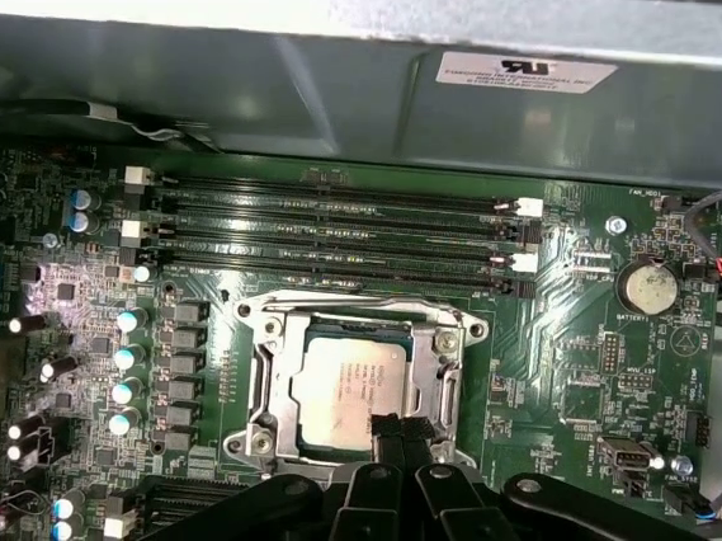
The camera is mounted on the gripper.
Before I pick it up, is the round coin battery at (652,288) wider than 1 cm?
yes

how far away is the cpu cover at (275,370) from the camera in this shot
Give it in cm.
Around 19.8 cm.

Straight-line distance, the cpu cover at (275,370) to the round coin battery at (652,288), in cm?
Approximately 15.1 cm.

